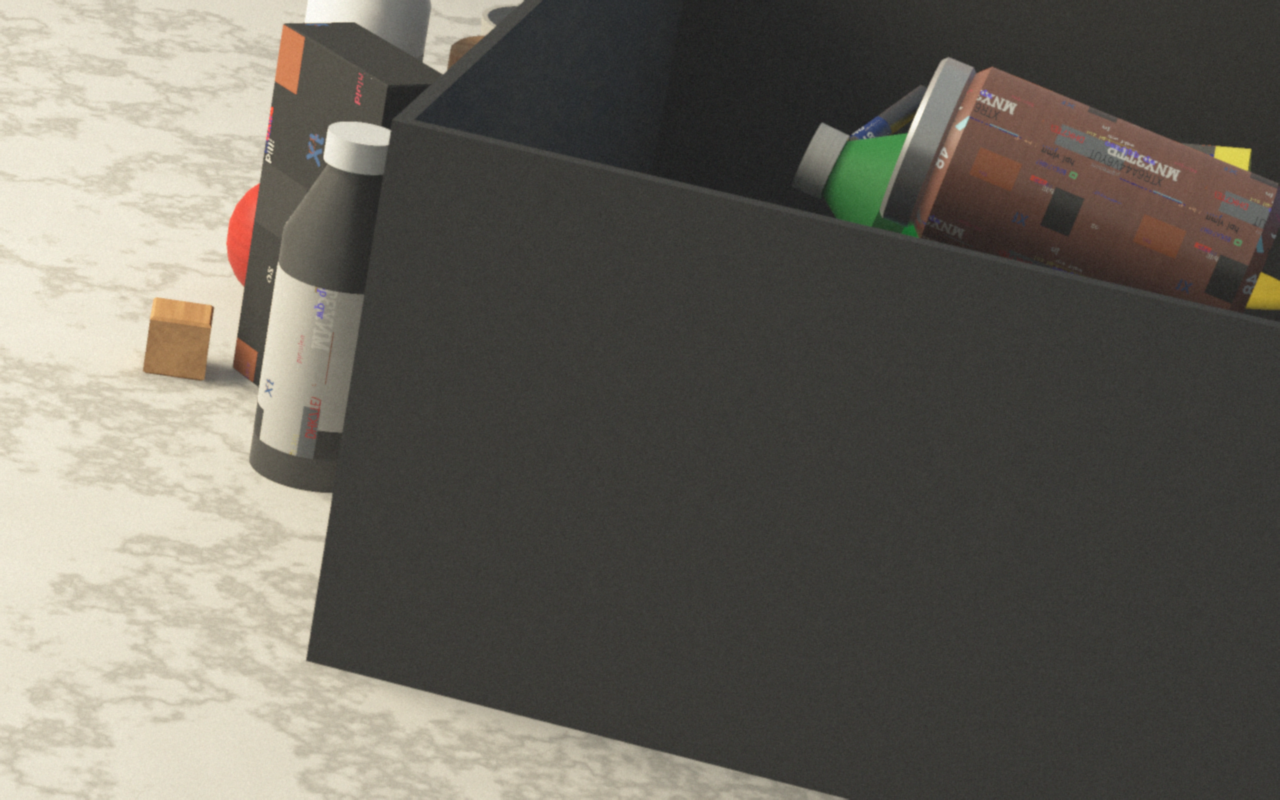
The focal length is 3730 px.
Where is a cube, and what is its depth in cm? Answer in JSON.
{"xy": [178, 339], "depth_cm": 168.0}
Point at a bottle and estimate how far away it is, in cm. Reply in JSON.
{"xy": [318, 313], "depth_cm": 156.5}
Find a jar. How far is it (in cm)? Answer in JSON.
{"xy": [1078, 191], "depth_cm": 148.8}
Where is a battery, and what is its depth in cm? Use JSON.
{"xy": [893, 117], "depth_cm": 167.8}
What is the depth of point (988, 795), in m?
1.40
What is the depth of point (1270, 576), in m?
1.34
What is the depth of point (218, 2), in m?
2.28
